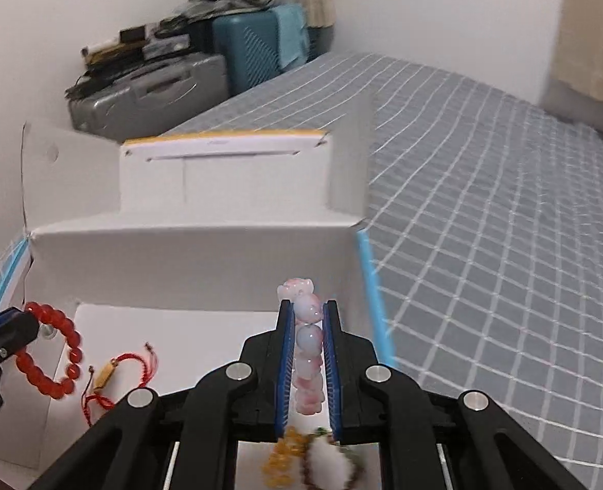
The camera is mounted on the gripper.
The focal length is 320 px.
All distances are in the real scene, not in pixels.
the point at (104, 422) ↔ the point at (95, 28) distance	1.03m
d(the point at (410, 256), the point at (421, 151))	0.33m
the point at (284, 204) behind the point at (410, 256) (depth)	0.07m
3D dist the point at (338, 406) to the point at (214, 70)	0.94m
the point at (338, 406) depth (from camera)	0.07m
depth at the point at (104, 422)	0.05m
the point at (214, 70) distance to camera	0.79m
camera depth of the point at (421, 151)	0.62m
